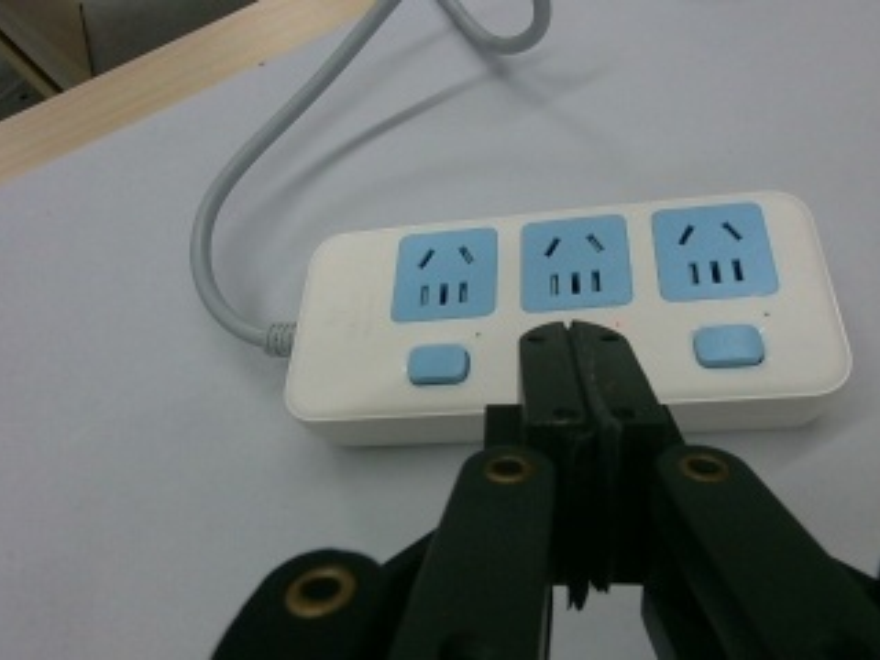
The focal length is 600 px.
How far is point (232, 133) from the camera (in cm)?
29.2
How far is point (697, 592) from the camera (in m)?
0.060
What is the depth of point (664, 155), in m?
0.242
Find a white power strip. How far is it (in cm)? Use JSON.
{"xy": [697, 273], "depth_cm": 18.1}
